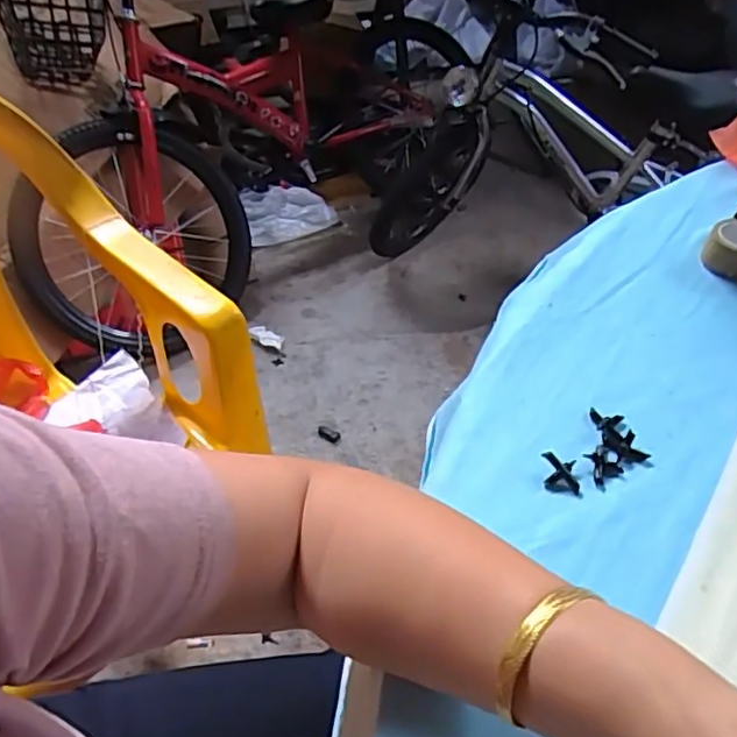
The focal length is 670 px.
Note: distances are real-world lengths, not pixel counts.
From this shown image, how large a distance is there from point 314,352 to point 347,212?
578mm

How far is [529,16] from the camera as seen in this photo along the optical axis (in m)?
1.241

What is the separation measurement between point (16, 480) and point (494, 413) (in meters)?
0.266

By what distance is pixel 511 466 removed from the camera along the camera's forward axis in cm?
37.9

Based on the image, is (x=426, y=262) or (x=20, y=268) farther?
(x=426, y=262)

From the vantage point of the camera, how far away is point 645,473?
370 millimetres

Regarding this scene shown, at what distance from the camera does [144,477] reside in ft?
0.841

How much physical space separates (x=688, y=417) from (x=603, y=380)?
54 millimetres

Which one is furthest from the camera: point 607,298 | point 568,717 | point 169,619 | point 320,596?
point 607,298

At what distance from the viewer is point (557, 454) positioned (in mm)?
374

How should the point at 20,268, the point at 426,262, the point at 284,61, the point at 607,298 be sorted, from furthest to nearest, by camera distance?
the point at 426,262
the point at 284,61
the point at 20,268
the point at 607,298

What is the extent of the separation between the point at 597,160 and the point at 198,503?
1533mm

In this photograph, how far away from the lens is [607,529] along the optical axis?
0.349m

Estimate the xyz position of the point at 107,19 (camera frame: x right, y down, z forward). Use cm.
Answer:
(-54.2, -72.9, 144.4)

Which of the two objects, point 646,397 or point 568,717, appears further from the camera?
point 646,397

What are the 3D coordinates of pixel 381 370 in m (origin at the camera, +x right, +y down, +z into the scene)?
(0.032, 0.007, 1.556)

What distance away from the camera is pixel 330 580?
0.947 ft

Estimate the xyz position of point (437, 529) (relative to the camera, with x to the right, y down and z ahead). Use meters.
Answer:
(0.030, 0.069, 0.284)

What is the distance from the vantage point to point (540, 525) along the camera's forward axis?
35.6 cm

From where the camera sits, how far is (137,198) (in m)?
1.538

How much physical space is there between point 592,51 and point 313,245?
37.58 inches

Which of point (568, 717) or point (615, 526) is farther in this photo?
point (615, 526)

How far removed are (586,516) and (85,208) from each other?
2.594 feet
